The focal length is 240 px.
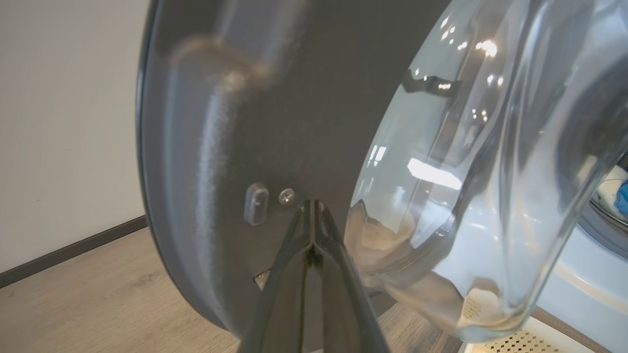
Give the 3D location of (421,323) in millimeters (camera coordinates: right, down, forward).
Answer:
(252, 353, 552)

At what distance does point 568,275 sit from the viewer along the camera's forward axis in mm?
366

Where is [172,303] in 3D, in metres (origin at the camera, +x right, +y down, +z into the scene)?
(-0.357, 0.335, 0.599)

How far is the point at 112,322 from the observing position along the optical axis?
1.832 feet

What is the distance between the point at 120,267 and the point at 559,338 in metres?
1.034

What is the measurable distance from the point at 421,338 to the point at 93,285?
0.854 meters

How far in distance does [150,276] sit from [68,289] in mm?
214

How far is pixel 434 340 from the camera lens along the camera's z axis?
0.513m

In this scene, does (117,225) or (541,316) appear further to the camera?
(117,225)

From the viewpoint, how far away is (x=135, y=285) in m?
0.644

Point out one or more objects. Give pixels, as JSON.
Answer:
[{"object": "dark skirting", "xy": [73, 251]}]

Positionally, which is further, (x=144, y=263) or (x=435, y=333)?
(x=144, y=263)

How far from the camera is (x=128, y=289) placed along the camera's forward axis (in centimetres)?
63.5

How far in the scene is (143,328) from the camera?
21.56 inches

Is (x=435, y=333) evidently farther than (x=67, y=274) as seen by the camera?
No

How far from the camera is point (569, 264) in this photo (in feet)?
1.194

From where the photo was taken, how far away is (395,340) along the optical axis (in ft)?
1.725

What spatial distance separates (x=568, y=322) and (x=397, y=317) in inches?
12.44
